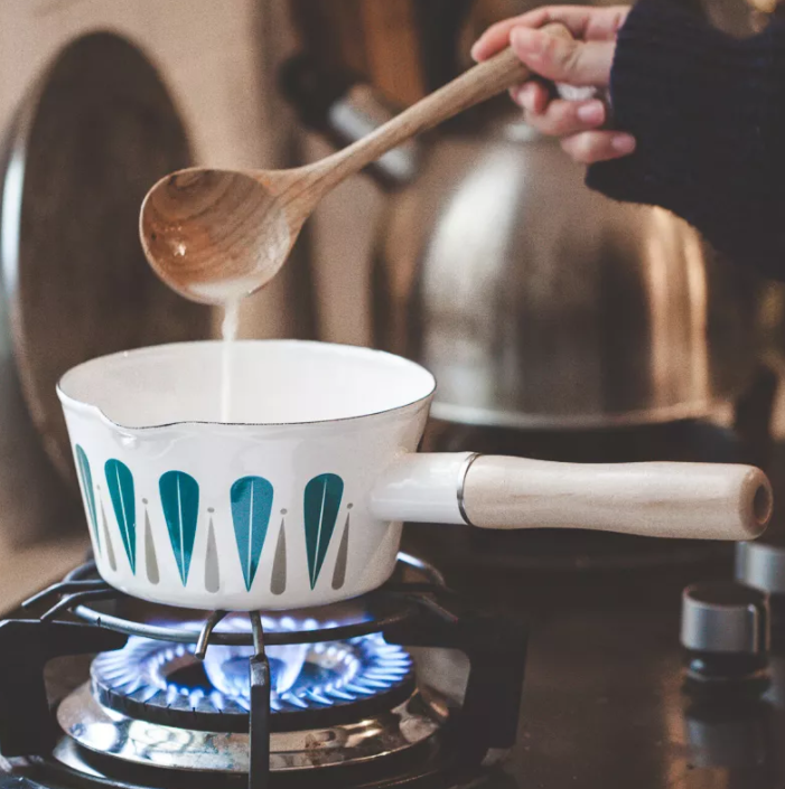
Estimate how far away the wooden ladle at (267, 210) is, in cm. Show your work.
Endpoints: (139, 222), (529, 76)
Real span ~ 19.1 cm
Span in pixels = sqrt((529 - 139)**2 + (222 - 76)**2) = 416 px
Focal length ~ 2610 px
Distance from the camera = focal length * real span / span in pixels = 2610 * 19.1 / 416 = 119.8 cm
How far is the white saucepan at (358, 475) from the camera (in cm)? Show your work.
Endpoints: (75, 475), (766, 475)
Real span ~ 28.8 cm
Span in pixels = 766 - 75 = 691 px
Distance from the camera = focal length * real span / span in pixels = 2610 * 28.8 / 691 = 108.8 cm
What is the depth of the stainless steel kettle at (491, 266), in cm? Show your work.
Endpoints: (278, 80), (755, 367)
Real span ~ 29.9 cm
Span in pixels = sqrt((755 - 278)**2 + (367 - 80)**2) = 557 px
Distance from the camera = focal length * real span / span in pixels = 2610 * 29.9 / 557 = 140.1 cm
